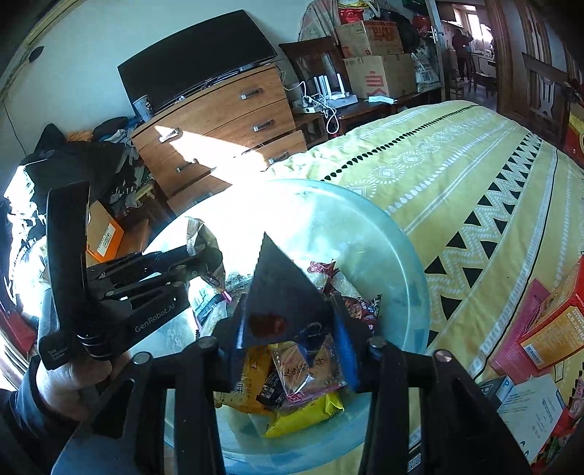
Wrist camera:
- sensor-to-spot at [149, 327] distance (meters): 0.104
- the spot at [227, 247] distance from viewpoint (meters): 0.374
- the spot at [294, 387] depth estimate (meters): 0.174
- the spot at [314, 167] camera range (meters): 0.536
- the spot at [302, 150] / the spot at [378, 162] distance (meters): 0.688
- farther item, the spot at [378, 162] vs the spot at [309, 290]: spot at [378, 162]
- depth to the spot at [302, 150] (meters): 1.097
